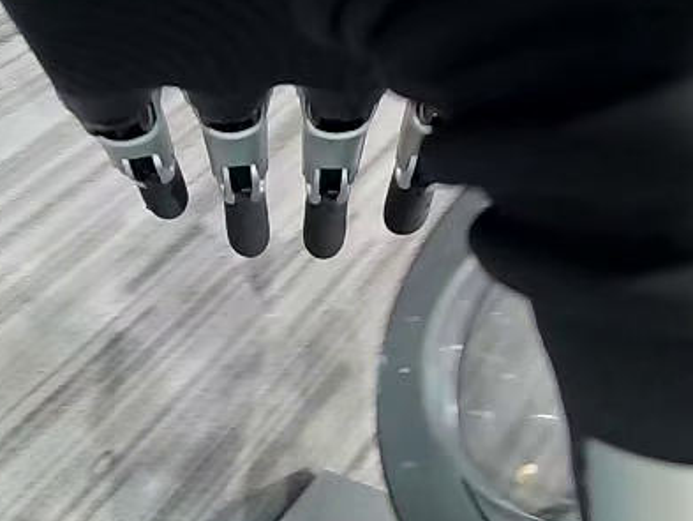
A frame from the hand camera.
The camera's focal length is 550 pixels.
(1) Report the depth value at pixel (178, 112).
A: 23.7 inches
B: 44.6 inches
Solution: A
(2) Looking at this photo, what's the depth of pixel (9, 479)?
A: 10.4 inches
B: 18.8 inches
Solution: B
(3) How much distance separates the camera from pixel (290, 417)?
A: 26.3 inches
B: 13.5 inches
Solution: A
